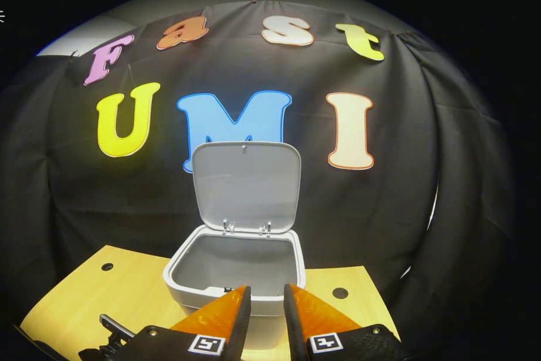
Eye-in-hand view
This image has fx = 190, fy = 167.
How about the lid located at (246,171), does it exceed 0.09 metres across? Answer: Yes
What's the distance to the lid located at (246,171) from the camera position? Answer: 319 millimetres
